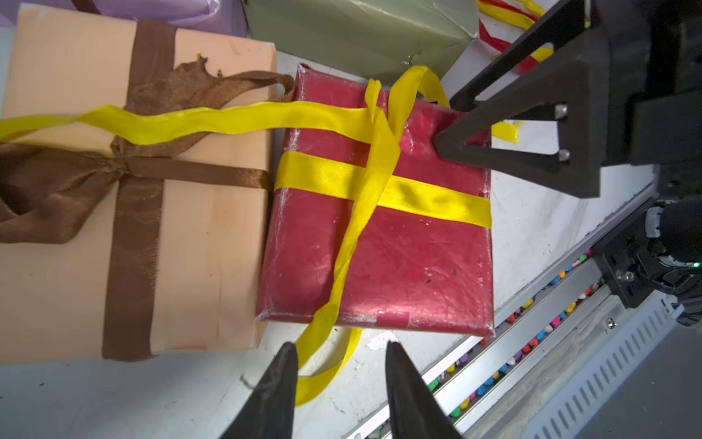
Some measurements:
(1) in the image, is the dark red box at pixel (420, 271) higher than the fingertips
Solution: yes
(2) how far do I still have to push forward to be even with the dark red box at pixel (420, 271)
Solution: approx. 4.9cm
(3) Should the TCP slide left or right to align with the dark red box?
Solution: right
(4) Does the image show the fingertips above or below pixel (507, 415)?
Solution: above
